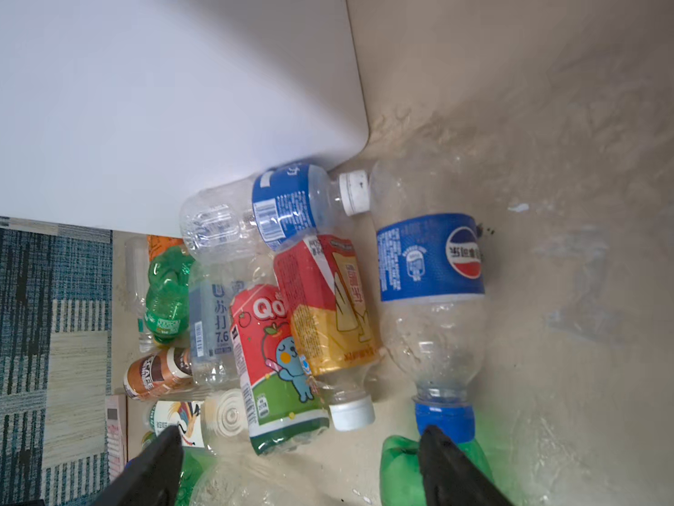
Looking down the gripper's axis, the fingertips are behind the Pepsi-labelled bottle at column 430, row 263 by 8 centimeters.
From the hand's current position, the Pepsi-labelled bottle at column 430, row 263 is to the right.
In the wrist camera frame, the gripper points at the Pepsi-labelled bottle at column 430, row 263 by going up.
